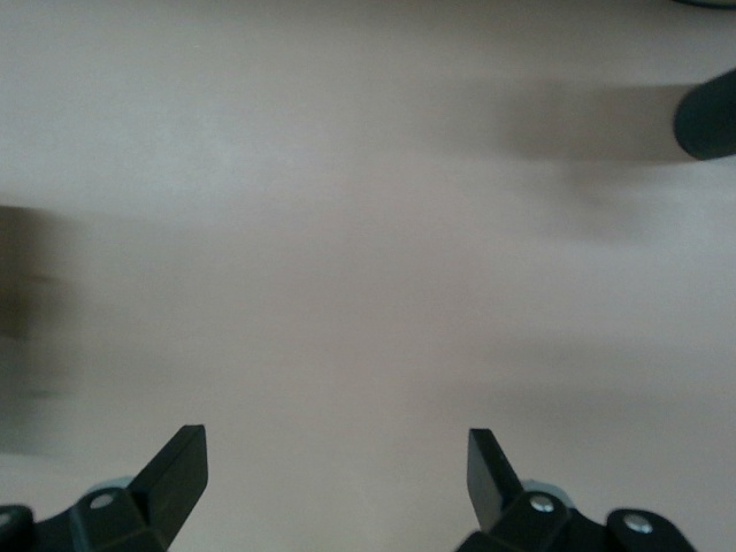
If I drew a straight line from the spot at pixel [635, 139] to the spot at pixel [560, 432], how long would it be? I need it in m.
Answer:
0.398 m.
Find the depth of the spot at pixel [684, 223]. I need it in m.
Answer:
0.568 m.
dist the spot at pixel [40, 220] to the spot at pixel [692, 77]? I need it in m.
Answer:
0.864 m.
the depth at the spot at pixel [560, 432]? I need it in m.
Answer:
0.608 m.
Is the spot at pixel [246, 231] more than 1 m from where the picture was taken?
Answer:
No.
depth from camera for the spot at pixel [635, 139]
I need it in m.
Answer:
0.557 m.
